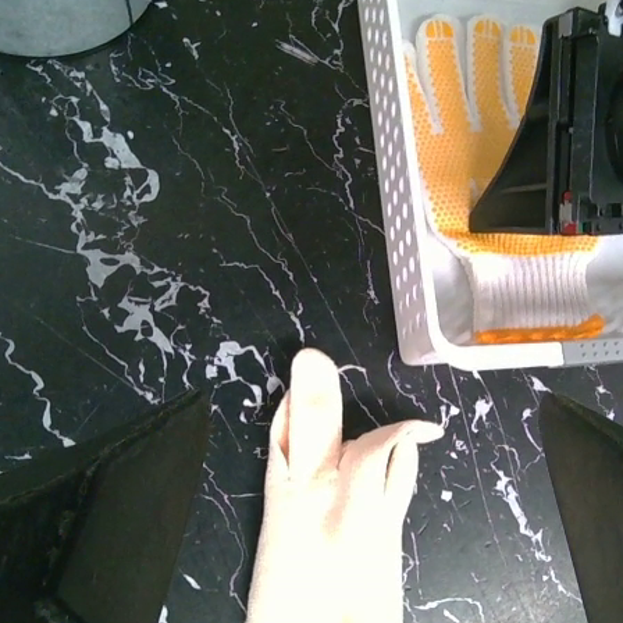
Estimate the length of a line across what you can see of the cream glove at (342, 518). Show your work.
Actual span: about 7.2 cm
Opposite edges: (265, 503), (401, 530)
Apparent span = sqrt((401 - 265)^2 + (530 - 503)^2) = 139 px
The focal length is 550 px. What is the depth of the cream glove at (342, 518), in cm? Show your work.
Distance from the camera = focal length * actual span / apparent span = 550 * 7.2 / 139 = 28.5 cm
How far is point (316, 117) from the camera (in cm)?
34.6
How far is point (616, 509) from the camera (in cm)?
10.1
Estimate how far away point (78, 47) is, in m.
0.31
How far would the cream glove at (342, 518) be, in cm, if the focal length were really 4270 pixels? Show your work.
Distance from the camera = focal length * actual span / apparent span = 4270 * 7.2 / 139 = 221.2 cm
